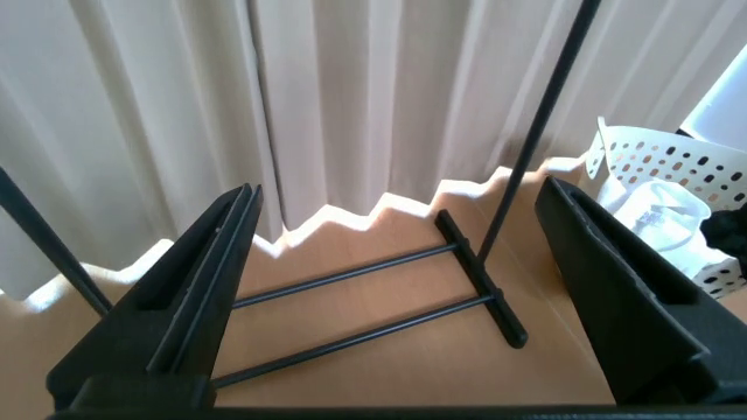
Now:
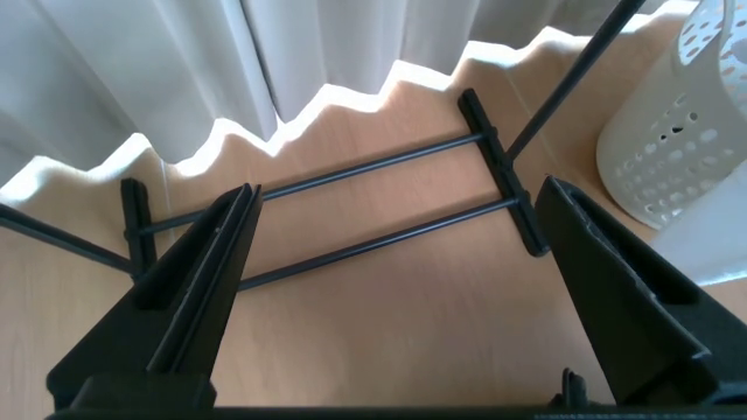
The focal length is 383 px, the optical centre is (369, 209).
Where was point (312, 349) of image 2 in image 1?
out of view
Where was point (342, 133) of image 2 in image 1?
[339, 245]
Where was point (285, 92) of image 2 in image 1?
[292, 203]
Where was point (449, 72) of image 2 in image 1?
[428, 202]
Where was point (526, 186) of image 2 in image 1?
[499, 284]
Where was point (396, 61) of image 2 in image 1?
[384, 193]
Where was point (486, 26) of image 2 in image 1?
[454, 168]
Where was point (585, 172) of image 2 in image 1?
[548, 275]
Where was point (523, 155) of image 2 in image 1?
[492, 258]
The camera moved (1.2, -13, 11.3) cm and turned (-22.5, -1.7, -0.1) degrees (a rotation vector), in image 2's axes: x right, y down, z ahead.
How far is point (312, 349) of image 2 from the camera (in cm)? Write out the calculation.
Same point in image 1: out of view, so can't triangulate
Depth by eye ≈ 69.4 cm
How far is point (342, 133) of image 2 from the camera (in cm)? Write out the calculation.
Same point in image 1: (339, 245)
Lens distortion: small
Corrected for the turn = (339, 245) rotated by (22.5, 1.7, 0.1) degrees = (350, 91)
Parallax in y = 91 − 133 = -42 px
Pixels from centre = 91 − 209 = -118 px
Depth = (focal length × move down − pixels from centre × move ahead) ÷ parallax = (383 × (-13) − (-118) × 11.3) ÷ (-42) = (-4979 − (-1333.4)) ÷ (-42) = -3645.6 ÷ (-42) = 86.8 cm
